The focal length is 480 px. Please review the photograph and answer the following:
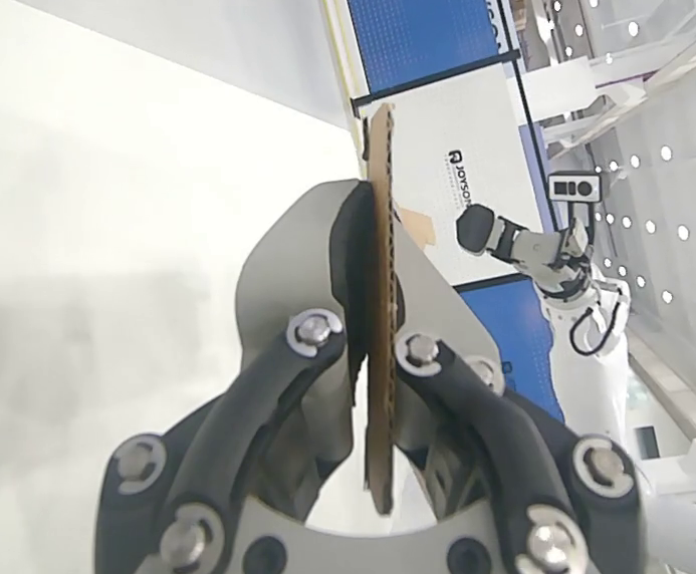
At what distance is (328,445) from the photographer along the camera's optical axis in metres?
0.098

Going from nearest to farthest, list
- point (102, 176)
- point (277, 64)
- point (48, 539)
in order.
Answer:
point (48, 539) → point (102, 176) → point (277, 64)

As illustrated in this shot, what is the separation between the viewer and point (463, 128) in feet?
10.262

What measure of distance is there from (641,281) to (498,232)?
7.337 metres

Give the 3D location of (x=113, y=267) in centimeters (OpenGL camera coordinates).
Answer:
(-13.6, 1.2, -28.6)

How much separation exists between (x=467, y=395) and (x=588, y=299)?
0.540m

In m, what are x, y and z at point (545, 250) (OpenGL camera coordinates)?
(0.221, 0.040, -0.525)

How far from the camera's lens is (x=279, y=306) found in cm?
10.3

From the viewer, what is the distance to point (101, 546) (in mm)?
67

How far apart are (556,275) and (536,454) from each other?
510mm

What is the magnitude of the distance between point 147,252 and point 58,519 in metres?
0.151

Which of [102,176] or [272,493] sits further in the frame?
[102,176]

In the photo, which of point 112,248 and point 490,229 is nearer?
point 112,248

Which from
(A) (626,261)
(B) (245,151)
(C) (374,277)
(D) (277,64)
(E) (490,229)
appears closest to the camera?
(C) (374,277)

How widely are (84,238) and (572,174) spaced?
0.510 metres

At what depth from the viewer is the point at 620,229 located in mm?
6807

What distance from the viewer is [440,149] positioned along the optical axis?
321.9 centimetres

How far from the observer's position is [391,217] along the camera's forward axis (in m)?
0.111

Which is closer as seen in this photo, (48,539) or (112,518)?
(112,518)

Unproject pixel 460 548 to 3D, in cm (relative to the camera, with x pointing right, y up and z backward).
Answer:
(1.4, -3.3, -6.4)

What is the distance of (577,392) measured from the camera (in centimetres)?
62.2

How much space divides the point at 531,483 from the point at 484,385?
0.019 metres

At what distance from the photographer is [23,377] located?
0.731 feet
